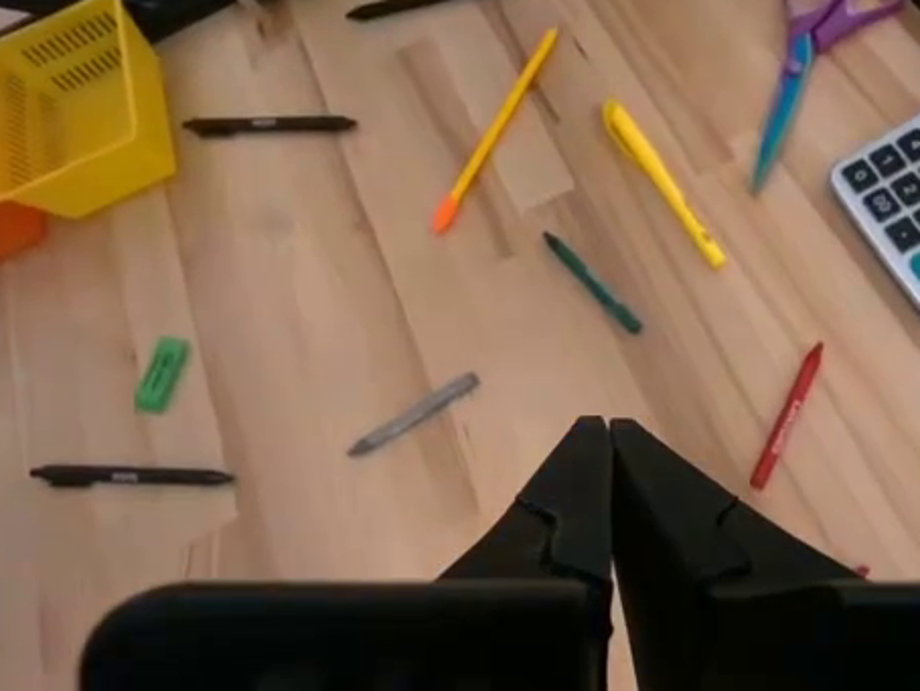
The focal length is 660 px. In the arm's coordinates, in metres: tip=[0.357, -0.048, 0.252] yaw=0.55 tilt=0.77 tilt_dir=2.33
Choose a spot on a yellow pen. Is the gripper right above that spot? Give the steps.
Yellow pen: at (625, 132)
Where the gripper would land: (670, 550)
Error right in the picture ~ -0.011 m
Error up in the picture ~ 0.254 m
Picture right, in the arm's axes = (cos(yaw), sin(yaw)) = (cos(0.55), sin(0.55)) = (0.853, 0.523)
Picture up, in the arm's axes = (-sin(yaw), cos(yaw)) = (-0.523, 0.853)
Move = error right * picture right + error up * picture up = -0.011 * (0.853, 0.523) + 0.254 * (-0.523, 0.853) = (-0.142, 0.211) m
Target = tip + move = (0.357, -0.048) + (-0.142, 0.211) = (0.215, 0.163) m
Distance to move = sqrt((-0.142)**2 + 0.211**2) = 0.254 m
Lined up (within 0.02 m)? 0.254 >= 0.02, so no
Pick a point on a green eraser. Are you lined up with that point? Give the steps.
Green eraser: at (157, 388)
Where the gripper would land: (670, 550)
Error right in the picture ~ -0.328 m
Error up in the picture ~ 0.105 m
Picture right, in the arm's axes = (cos(yaw), sin(yaw)) = (cos(0.55), sin(0.55)) = (0.853, 0.523)
Picture up, in the arm's axes = (-sin(yaw), cos(yaw)) = (-0.523, 0.853)
Move = error right * picture right + error up * picture up = -0.328 * (0.853, 0.523) + 0.105 * (-0.523, 0.853) = (-0.335, -0.082) m
Target = tip + move = (0.357, -0.048) + (-0.335, -0.082) = (0.022, -0.130) m
Distance to move = sqrt((-0.335)**2 + (-0.082)**2) = 0.345 m
Lined up (within 0.02 m)? 0.345 >= 0.02, so no
